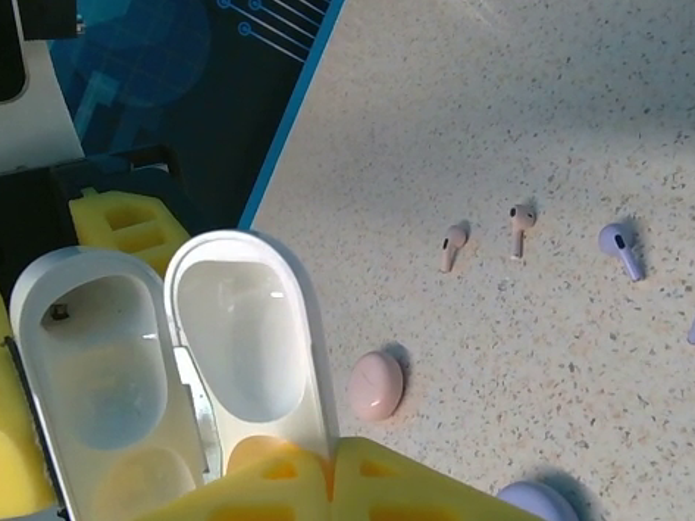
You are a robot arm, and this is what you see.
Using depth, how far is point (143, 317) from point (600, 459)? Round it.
Close to 25cm.

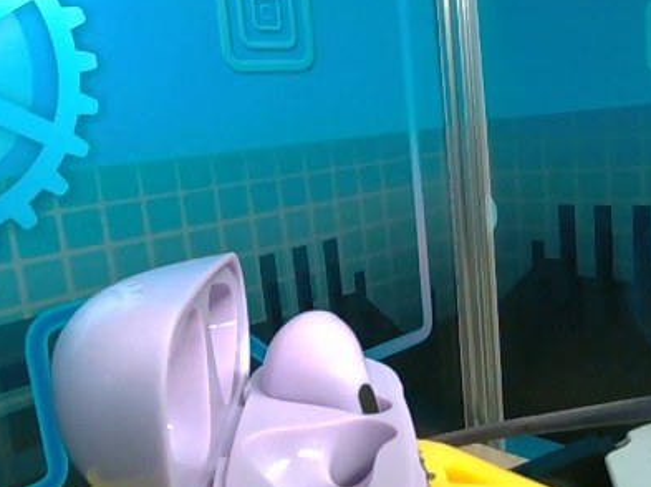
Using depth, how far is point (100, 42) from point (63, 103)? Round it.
Close to 6cm.

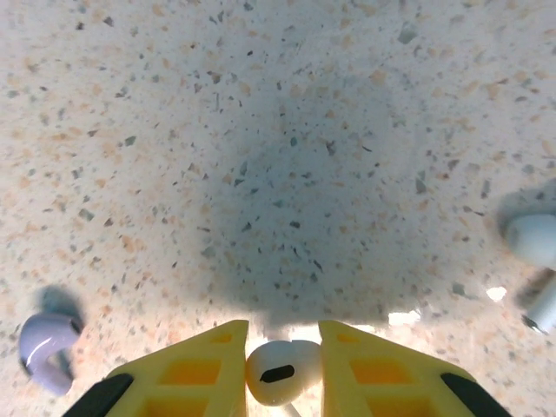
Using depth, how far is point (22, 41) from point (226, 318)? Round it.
Close to 10cm.

